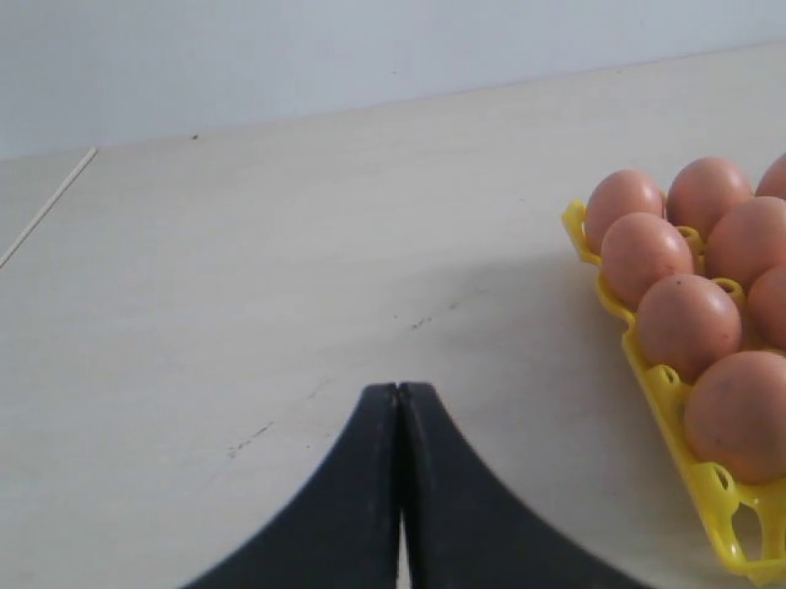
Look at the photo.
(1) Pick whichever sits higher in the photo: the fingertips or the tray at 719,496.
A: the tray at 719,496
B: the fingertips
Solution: B
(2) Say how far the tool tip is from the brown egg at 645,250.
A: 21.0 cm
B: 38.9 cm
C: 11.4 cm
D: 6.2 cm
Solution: A
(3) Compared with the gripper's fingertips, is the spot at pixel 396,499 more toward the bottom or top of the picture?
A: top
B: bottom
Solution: B
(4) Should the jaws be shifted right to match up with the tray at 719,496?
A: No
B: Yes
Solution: B
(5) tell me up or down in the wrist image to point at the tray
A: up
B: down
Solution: B
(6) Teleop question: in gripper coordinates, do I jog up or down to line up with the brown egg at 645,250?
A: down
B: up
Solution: A
